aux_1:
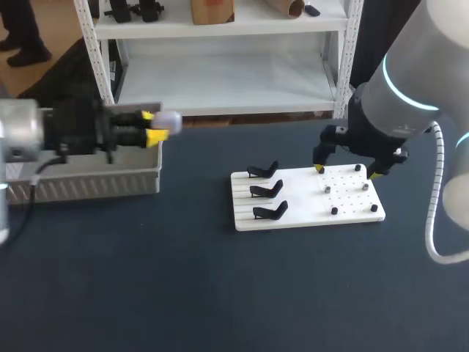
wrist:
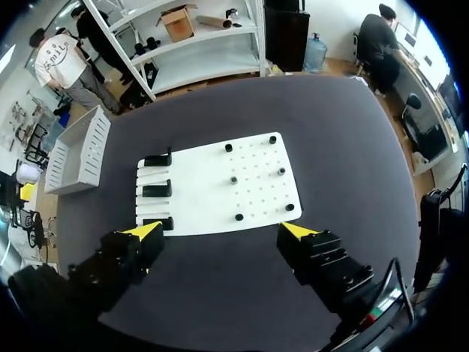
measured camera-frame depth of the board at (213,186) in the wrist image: 0.266 m
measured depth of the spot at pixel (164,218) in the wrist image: 0.243 m
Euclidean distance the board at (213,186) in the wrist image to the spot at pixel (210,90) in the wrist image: 0.244 m
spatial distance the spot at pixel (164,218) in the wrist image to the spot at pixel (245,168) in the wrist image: 0.163 m
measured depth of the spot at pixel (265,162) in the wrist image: 0.269 m
